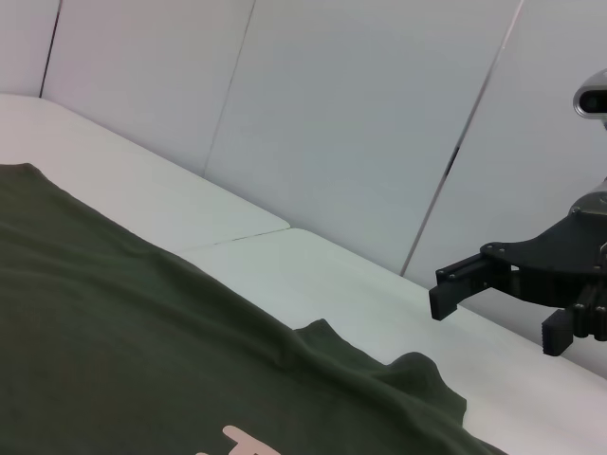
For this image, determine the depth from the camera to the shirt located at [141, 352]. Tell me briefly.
The camera is 0.437 m from the shirt located at [141, 352].
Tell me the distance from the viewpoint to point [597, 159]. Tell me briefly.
Around 0.755 m.
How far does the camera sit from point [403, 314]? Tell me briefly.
I'd say 0.724 m.
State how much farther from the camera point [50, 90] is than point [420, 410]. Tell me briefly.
About 0.664 m.
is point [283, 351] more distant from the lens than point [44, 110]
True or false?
False
